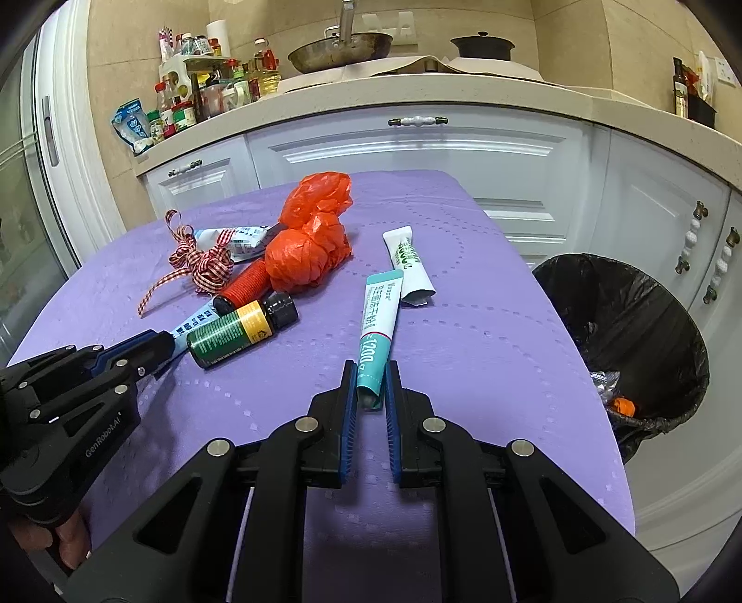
From the camera's view, relative to the knotted orange bag at pixel 313,246, the purple cloth at pixel 493,356 is on the right.
Relative to the white tube at pixel 382,287, the knotted orange bag at pixel 313,246 is, in the camera's directions, 4 centimetres to the left, 3 centimetres up and 1 centimetre forward.
The answer for where the purple cloth at pixel 493,356 is vertically in the image relative to the knotted orange bag at pixel 313,246 is down.
